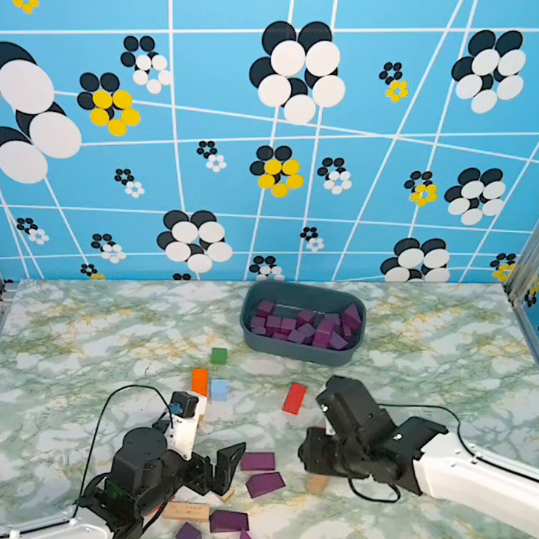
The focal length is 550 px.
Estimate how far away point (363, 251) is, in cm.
120.5
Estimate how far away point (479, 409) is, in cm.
102.7
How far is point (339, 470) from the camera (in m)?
0.768
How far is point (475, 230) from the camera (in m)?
1.132
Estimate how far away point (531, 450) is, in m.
0.974
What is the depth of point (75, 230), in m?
1.164
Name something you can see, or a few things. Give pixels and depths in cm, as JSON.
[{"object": "purple cube", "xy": [189, 537], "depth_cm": 86.3}, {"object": "teal storage bin", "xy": [301, 323], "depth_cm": 112.9}, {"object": "natural wood brick", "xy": [185, 511], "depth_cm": 89.2}]
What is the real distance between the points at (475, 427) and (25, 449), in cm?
82.0
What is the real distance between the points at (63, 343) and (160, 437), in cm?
51.5
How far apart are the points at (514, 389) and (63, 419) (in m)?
0.867
